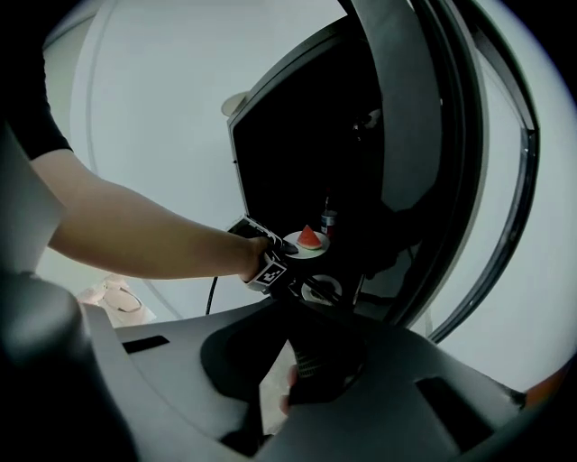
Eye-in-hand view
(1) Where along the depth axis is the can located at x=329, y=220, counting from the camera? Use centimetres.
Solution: Estimated at 47.3 centimetres.
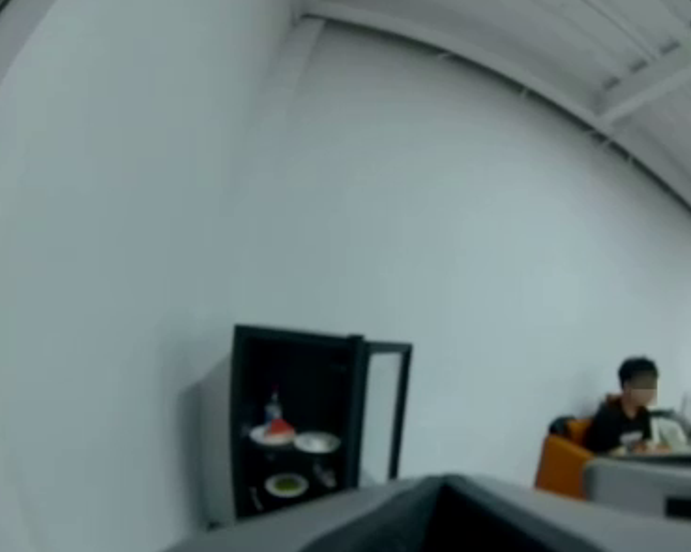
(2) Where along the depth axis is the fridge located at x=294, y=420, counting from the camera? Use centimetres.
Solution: Estimated at 106.4 centimetres.
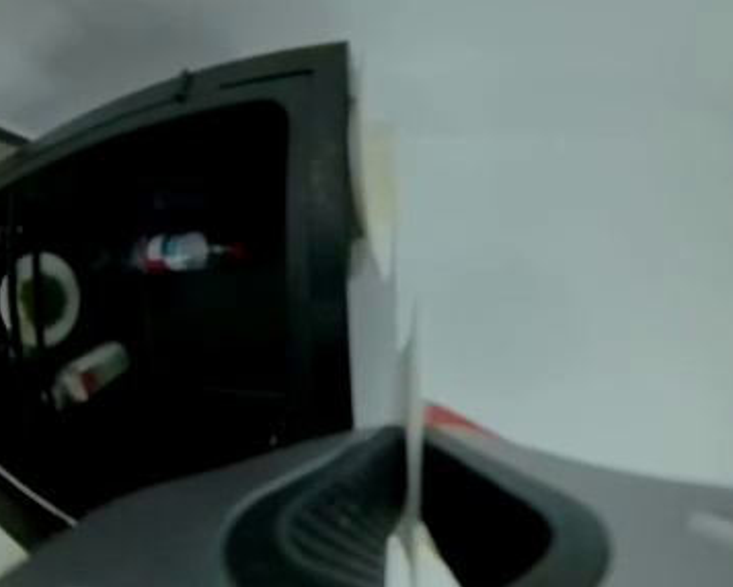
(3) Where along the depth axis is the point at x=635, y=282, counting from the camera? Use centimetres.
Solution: Estimated at 48.6 centimetres.
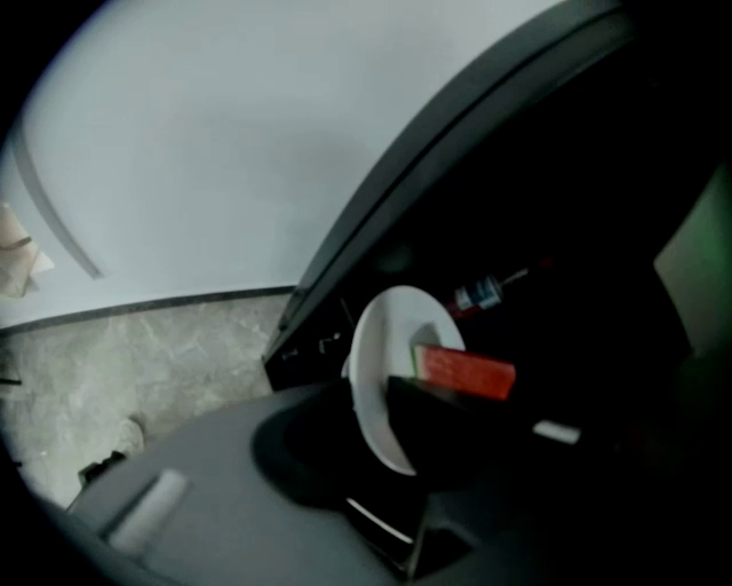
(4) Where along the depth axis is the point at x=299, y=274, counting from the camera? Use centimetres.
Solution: Estimated at 67.0 centimetres.
